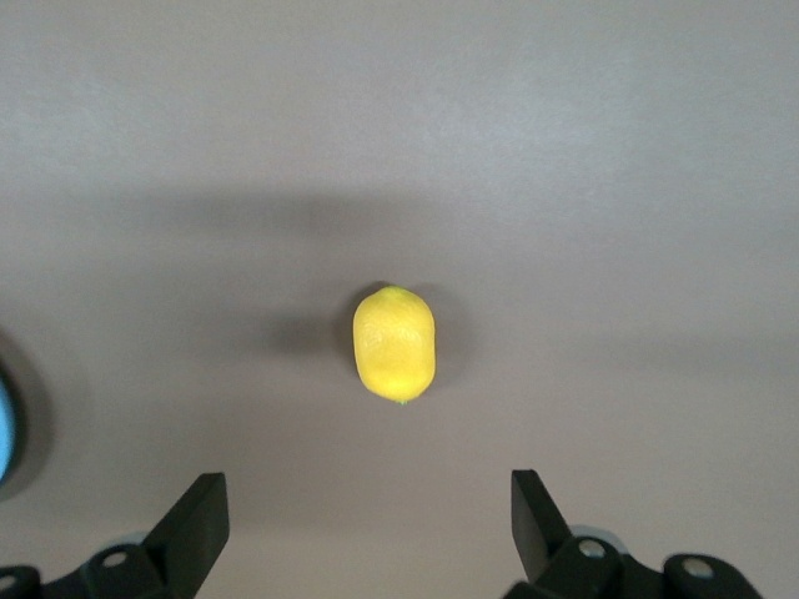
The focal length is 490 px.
Width across the lemon @ 392,323, please. Measure in m.
0.054 m.
Measure longest side of the lemon @ 392,323. Measure in m.
0.080 m.
In this picture, how far from the camera is the lemon @ 392,323 in m?
0.321 m.
